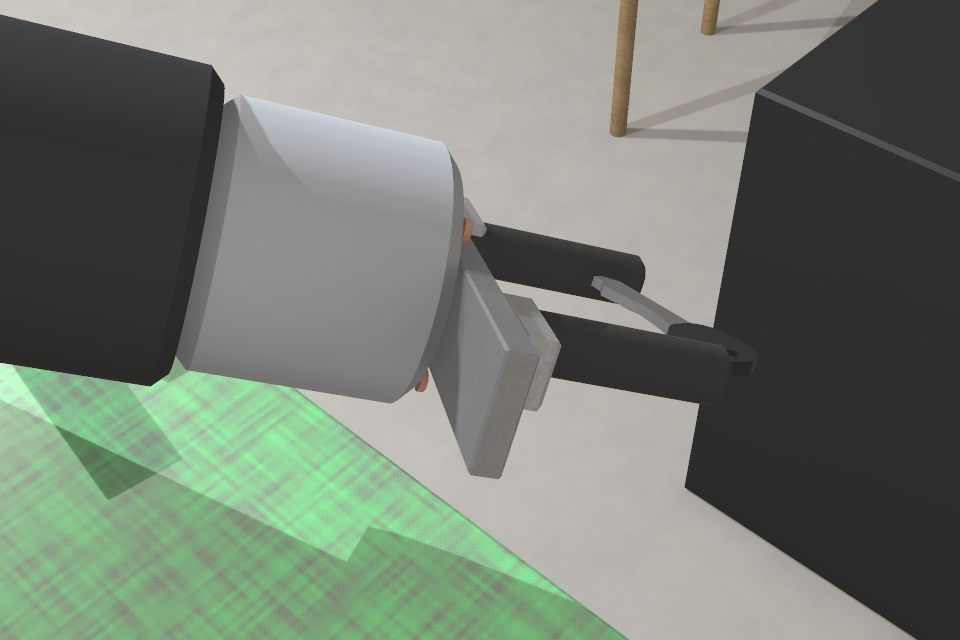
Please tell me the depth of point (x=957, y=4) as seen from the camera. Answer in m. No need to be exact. 1.15 m
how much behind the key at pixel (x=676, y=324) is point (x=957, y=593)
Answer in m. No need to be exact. 0.96 m
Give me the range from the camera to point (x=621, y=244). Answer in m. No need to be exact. 1.79 m
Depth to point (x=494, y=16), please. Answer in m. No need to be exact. 2.28 m
